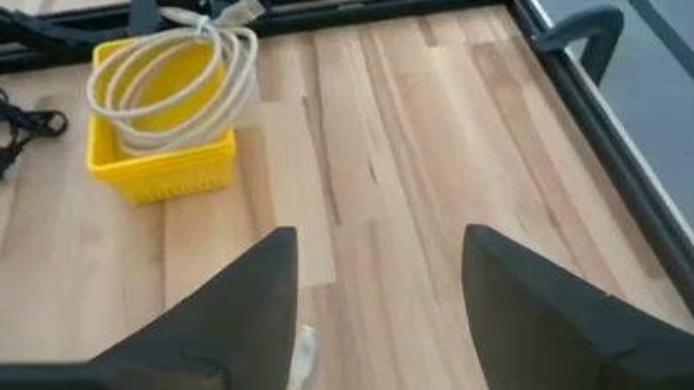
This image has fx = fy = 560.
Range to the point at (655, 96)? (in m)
1.73 meters
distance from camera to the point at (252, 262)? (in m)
0.09 meters
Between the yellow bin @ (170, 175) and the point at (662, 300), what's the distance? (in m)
0.40 meters
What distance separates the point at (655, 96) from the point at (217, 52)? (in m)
1.69 meters
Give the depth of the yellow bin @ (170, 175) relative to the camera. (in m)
0.45 meters
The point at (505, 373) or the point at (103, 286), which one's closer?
the point at (505, 373)
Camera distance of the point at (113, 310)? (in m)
0.43 meters
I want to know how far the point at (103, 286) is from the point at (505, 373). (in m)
0.41 meters
